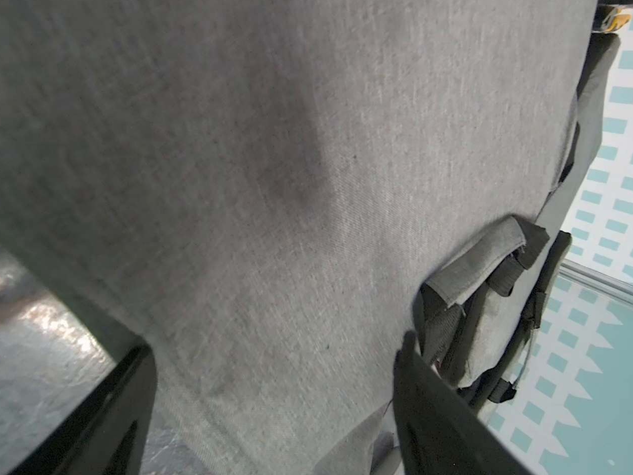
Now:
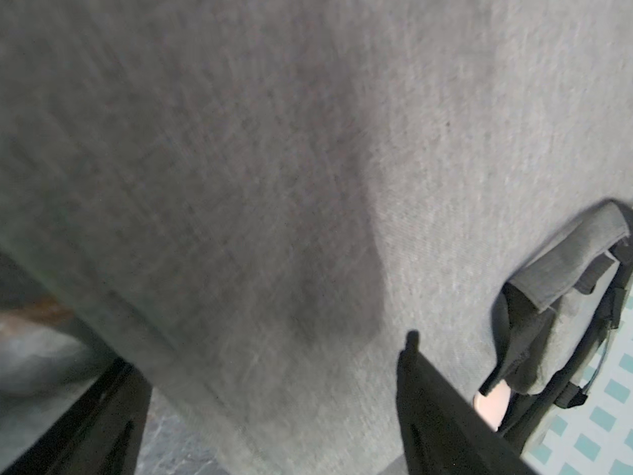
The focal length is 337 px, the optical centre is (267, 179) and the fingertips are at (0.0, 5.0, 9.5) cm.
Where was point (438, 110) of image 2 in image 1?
[346, 146]
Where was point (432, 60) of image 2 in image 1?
[338, 111]
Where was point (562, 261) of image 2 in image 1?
[468, 264]
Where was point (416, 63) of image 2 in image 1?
[324, 114]
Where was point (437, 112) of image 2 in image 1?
[345, 148]
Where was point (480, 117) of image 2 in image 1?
[382, 151]
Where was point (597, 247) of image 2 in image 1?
[497, 253]
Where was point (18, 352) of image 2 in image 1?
[3, 341]
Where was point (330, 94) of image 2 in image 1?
[258, 138]
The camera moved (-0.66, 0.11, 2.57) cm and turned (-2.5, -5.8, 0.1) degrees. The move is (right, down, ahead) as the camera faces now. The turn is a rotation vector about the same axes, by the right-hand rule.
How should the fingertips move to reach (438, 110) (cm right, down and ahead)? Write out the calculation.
In image 1: (346, 146)
Lens distortion: small
Corrected for the turn = (346, 146) rotated by (2.5, 5.8, -0.1) degrees = (383, 130)
Parallax in x = 383 - 438 = -55 px
Pixels from centre = 383 - 267 = 116 px
Depth = (focal length * move right - pixels from centre * move ahead) / parallax = (337 * (-0.66) - 116 * 2.57) / (-55) = (-222.42 - 298.12) / (-55) = -520.54 / (-55) = 9.5 cm
Right of the camera = (x - centre x) * depth / focal length = (438 - 267) * 9.5 / 337 = 4.8 cm
Down from the camera = (y - centre y) * depth / focal length = (110 - 179) * 9.5 / 337 = -1.9 cm
From the fingertips = (right, down, depth) - fingertips = (4.8, -1.9, 9.5) - (0.0, 5.0, 9.5) = (4.8, -6.9, 0.0) cm
Would the fingertips close on that exact spot? no
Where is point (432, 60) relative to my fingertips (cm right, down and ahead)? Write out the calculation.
In image 1: (338, 111)
Lens distortion: small
Corrected for the turn = (338, 111) rotated by (2.5, 5.8, -0.1) degrees = (375, 93)
Parallax in x = 375 - 432 = -57 px
Pixels from centre = 375 - 267 = 108 px
Depth = (focal length * move right - pixels from centre * move ahead) / parallax = (337 * (-0.66) - 108 * 2.57) / (-57) = (-222.42 - 277.56) / (-57) = -499.98 / (-57) = 8.8 cm
Right of the camera ~ 4.3 cm
Down from the camera ~ -2.9 cm
From the fingertips = (right, down, depth) - fingertips = (4.3, -2.9, 8.8) - (0.0, 5.0, 9.5) = (4.3, -7.9, -0.7) cm
Would the fingertips close on that exact spot? no
